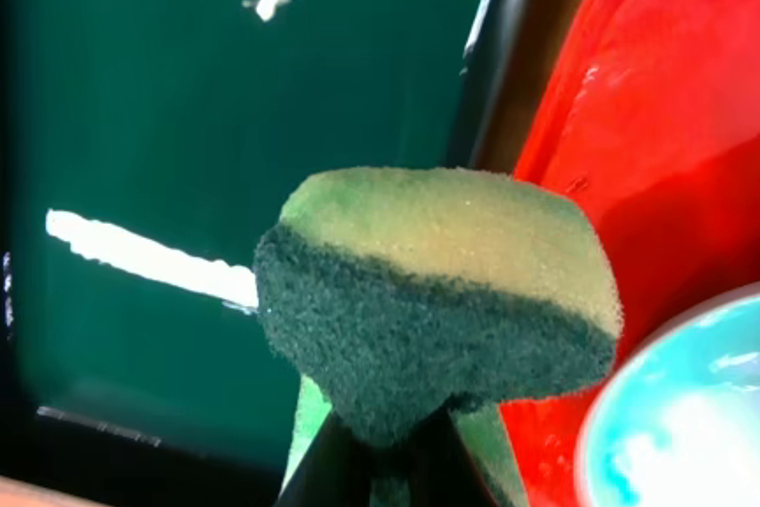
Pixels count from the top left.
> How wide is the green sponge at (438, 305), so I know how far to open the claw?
4.7 cm
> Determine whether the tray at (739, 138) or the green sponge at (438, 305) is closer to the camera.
the green sponge
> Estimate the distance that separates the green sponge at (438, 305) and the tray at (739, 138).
17.1 cm
